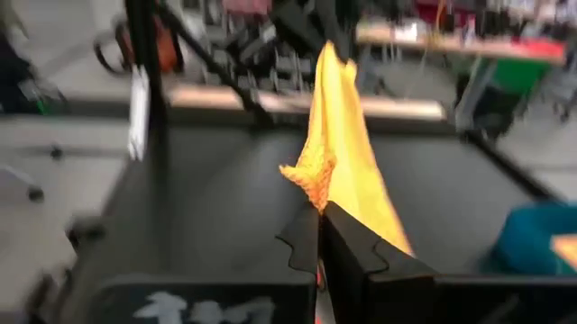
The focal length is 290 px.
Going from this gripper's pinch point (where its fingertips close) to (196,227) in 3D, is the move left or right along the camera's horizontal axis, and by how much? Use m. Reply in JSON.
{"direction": "left", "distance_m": 0.132}

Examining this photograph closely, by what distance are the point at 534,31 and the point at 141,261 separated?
144.85 inches

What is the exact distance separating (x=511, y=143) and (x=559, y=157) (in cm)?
34.0

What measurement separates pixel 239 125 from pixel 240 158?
118 mm

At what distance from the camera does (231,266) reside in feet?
1.114

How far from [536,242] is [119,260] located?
1.641 feet

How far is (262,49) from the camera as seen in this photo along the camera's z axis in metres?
0.319

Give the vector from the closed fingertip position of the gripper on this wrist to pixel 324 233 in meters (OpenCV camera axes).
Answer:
(0.000, 0.003, -0.019)

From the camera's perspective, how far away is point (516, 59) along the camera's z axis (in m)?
2.487

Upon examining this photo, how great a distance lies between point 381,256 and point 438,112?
31.91 inches

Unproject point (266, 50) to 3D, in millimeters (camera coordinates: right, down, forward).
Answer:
(-26, -126, 326)

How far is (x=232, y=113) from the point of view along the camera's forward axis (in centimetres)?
61.0

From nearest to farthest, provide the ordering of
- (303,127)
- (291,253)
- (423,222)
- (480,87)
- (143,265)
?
(291,253)
(143,265)
(423,222)
(303,127)
(480,87)

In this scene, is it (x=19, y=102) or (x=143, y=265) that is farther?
(x=19, y=102)

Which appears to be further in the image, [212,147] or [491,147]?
[491,147]

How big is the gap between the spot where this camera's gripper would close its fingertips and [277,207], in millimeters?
324

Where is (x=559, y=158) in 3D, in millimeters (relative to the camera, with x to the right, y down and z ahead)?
(2186, -37, 2348)

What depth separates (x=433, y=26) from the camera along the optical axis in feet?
7.619

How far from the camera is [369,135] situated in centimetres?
64.6

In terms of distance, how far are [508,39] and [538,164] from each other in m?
1.057

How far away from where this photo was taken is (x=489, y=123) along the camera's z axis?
2645 millimetres

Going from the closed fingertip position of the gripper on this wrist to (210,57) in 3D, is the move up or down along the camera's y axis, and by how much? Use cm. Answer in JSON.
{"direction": "up", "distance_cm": 21.1}

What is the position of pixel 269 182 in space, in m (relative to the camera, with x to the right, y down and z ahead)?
(-0.033, 0.030, 0.471)

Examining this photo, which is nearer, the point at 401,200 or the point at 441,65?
the point at 401,200

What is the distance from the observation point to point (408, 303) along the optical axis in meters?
0.042

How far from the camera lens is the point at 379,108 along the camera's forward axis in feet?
2.409

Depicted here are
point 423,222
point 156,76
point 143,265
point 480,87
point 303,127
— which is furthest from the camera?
point 480,87
